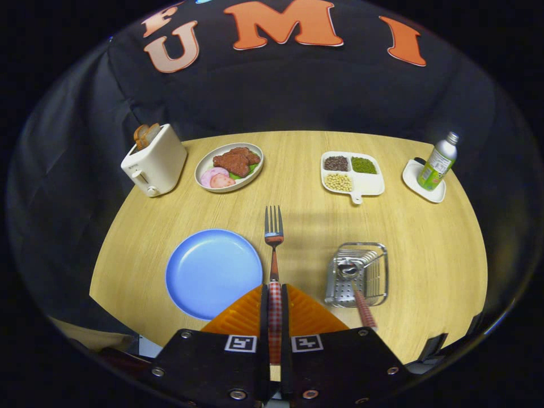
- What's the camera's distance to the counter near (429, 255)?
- roughly 261mm
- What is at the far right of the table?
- It is a green and silver bottle on a small white tray.
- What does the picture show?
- A gripper holds a fork over a wooden table set with a plate, food dishes, a toaster, a bottle and a wire basket, in front of a dark backdrop with large letters.
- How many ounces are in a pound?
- There are 16 ounces in a pound.
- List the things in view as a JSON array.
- ["toaster", "bread", "bowl of food", "divided dish", "bottle", "white tray", "blue plate", "fork", "metal wire basket", "utensil with checkered handle", "table", "letters", "dark curtain", "gripper"]
